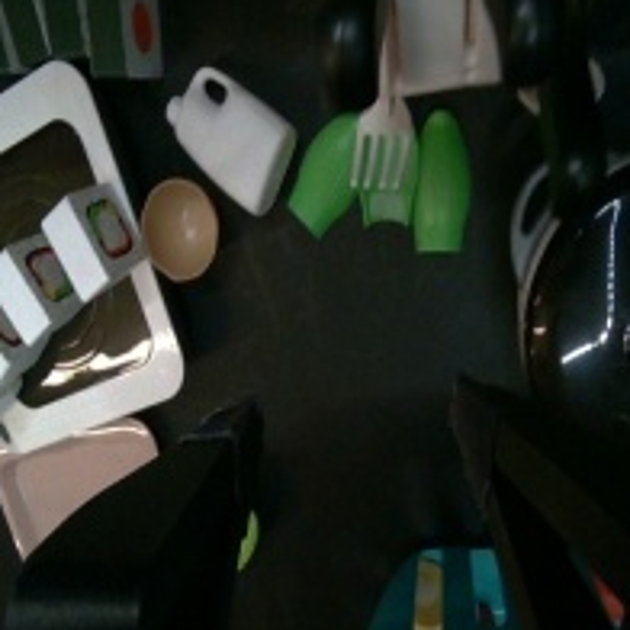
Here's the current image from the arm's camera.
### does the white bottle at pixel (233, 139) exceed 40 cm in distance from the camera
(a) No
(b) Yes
a

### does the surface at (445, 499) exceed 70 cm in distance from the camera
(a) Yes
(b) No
b

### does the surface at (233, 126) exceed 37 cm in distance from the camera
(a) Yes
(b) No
b

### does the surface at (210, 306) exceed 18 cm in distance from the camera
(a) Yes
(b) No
a

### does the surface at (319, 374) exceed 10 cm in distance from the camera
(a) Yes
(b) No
a

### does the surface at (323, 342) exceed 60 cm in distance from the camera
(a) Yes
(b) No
b

